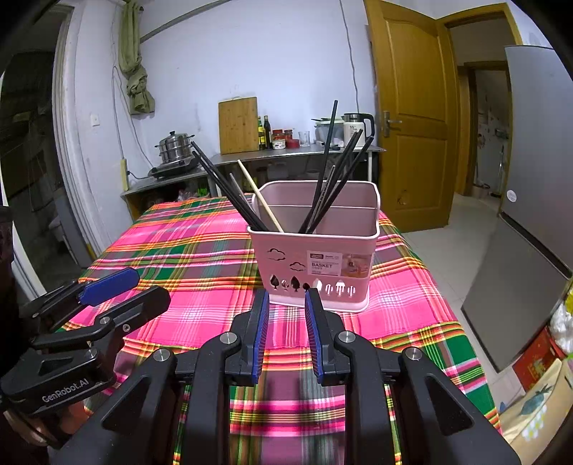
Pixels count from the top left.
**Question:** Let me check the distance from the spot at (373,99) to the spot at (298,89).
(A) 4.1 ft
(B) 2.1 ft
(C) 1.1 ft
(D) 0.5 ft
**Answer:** (B)

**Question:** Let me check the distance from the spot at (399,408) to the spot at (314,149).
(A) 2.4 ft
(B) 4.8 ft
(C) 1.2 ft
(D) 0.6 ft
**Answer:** (B)

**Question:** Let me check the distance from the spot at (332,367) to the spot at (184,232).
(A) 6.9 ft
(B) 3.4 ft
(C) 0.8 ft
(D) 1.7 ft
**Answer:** (D)

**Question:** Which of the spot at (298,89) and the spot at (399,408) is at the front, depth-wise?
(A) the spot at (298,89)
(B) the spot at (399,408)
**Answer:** (B)

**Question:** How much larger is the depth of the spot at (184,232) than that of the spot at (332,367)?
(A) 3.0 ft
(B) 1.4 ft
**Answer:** (B)

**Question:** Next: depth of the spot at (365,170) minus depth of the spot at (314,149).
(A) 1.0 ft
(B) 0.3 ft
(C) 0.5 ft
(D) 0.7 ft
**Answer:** (D)

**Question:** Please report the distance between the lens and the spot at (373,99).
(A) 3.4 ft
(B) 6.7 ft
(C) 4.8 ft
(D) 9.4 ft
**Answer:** (C)

